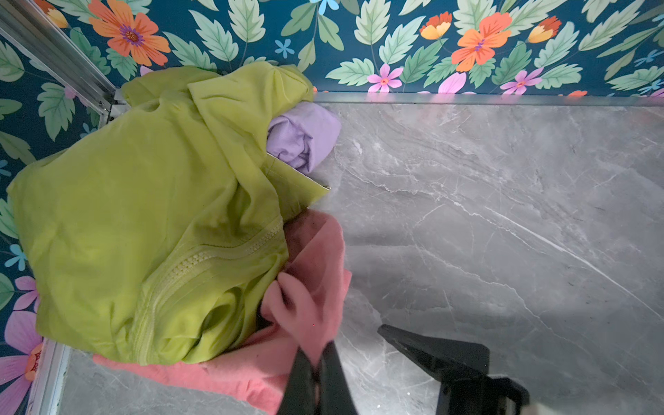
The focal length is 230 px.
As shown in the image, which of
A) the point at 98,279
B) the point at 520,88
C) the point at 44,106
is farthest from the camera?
the point at 520,88

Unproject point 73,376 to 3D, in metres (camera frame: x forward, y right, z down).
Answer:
(0.272, -0.289, 0.183)

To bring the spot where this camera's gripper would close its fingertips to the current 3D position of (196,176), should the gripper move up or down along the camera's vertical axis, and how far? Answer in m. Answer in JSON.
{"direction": "up", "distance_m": 0.081}

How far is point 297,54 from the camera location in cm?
34.9

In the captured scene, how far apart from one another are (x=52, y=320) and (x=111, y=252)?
96 millimetres

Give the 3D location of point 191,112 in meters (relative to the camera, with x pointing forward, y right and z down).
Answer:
(0.230, -0.126, -0.090)

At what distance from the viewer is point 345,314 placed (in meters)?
0.303

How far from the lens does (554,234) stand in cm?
34.6

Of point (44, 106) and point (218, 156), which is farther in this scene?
point (44, 106)

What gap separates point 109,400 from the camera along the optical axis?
0.267 meters

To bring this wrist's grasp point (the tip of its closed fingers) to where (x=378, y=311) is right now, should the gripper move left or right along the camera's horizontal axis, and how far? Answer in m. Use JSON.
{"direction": "right", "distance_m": 0.080}

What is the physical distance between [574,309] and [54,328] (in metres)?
0.613

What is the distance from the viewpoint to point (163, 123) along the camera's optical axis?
222 millimetres

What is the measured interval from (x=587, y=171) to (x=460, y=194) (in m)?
0.221

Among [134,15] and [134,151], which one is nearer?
[134,151]

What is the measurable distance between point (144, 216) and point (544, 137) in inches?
22.82

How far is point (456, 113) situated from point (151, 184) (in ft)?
1.470

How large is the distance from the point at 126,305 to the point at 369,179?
31.3 cm

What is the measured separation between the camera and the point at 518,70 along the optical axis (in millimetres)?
386

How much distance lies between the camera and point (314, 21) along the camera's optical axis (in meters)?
0.308

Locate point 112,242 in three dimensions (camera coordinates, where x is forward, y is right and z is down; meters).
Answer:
(0.203, -0.180, 0.026)

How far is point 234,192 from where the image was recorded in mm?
230

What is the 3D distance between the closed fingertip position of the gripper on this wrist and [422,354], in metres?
0.158

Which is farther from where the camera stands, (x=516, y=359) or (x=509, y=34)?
(x=509, y=34)

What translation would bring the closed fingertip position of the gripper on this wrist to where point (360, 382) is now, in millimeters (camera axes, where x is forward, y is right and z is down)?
(191, 52, 147)

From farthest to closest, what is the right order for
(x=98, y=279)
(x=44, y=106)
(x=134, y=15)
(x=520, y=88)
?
(x=520, y=88)
(x=44, y=106)
(x=134, y=15)
(x=98, y=279)

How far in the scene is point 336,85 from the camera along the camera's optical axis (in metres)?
0.402
